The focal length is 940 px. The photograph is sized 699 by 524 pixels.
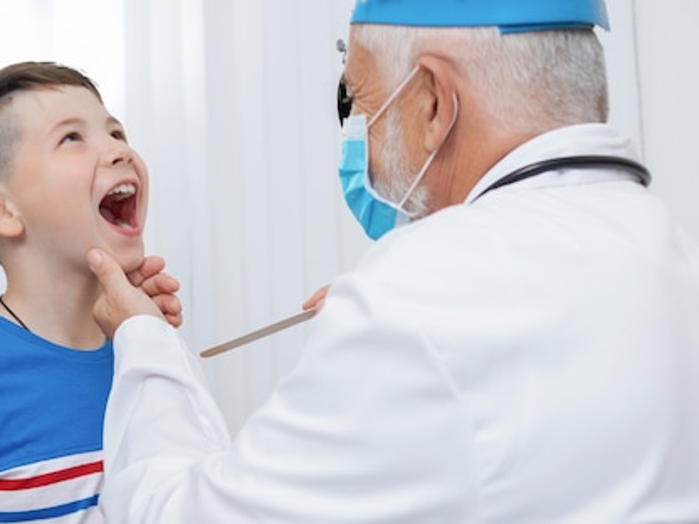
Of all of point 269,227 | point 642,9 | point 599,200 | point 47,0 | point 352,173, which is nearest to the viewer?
point 599,200

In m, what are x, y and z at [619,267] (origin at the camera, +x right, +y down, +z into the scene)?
(0.20, 0.00, 0.70)

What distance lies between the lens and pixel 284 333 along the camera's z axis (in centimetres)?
161

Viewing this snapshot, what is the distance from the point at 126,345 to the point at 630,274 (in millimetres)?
504

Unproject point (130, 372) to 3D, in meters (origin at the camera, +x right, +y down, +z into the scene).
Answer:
(-0.21, 0.11, 0.89)

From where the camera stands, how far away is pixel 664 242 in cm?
76

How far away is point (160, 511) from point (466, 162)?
43 cm

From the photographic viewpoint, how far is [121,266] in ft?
3.83

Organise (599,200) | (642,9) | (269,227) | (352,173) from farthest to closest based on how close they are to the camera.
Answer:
(269,227)
(642,9)
(352,173)
(599,200)

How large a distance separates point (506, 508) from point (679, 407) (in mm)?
145

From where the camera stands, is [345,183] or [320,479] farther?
[345,183]

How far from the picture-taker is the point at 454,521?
668 mm

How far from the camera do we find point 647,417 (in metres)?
0.67

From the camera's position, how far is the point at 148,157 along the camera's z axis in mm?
1812

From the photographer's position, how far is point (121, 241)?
3.85ft

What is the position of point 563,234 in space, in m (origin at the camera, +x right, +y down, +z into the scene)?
(0.16, -0.02, 0.71)

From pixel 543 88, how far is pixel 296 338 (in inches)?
33.3

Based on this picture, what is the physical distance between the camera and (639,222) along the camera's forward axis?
2.49ft

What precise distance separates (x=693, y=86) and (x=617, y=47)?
0.38 ft

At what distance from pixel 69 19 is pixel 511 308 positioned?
1528mm

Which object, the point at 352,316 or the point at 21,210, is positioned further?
the point at 21,210

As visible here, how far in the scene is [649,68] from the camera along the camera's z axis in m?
1.32

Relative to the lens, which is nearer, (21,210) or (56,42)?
(21,210)
